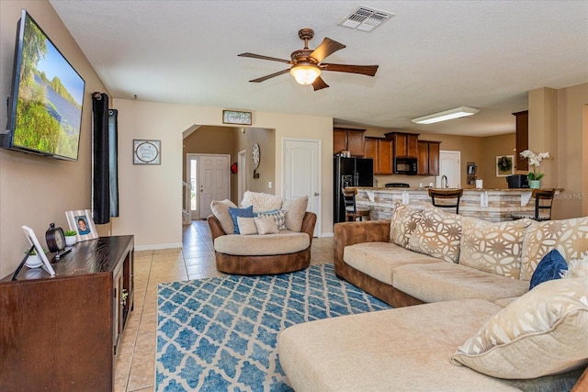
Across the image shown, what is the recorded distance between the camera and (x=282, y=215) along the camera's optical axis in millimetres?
4254

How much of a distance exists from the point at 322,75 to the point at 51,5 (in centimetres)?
272

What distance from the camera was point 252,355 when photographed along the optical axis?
6.55 feet

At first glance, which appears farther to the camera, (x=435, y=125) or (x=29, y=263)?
(x=435, y=125)

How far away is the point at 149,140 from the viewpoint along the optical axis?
5277 millimetres

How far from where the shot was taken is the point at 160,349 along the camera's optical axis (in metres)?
2.09

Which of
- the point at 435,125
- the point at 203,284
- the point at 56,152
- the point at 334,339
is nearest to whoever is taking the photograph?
the point at 334,339

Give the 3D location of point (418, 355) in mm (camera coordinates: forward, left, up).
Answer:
(1183, -457, -587)

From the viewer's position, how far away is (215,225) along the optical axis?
12.8 feet

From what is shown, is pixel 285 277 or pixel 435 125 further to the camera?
pixel 435 125

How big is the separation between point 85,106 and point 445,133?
8.12 metres

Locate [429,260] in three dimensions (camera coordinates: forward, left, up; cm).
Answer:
(272, -114, -54)

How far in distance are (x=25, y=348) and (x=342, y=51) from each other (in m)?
3.32

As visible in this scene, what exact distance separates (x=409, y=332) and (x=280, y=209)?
10.3 feet

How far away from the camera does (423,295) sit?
89.2 inches

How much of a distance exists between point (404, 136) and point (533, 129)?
3403mm

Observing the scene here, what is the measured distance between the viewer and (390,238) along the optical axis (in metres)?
3.45

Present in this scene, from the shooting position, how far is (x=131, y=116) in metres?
5.20

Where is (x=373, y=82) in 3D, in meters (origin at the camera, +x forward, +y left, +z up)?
(4.26, -1.05, 1.51)

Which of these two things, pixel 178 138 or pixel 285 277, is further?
pixel 178 138

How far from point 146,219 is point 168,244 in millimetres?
546

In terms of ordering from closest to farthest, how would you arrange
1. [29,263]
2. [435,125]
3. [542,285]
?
[542,285] → [29,263] → [435,125]

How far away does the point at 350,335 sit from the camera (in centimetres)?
136
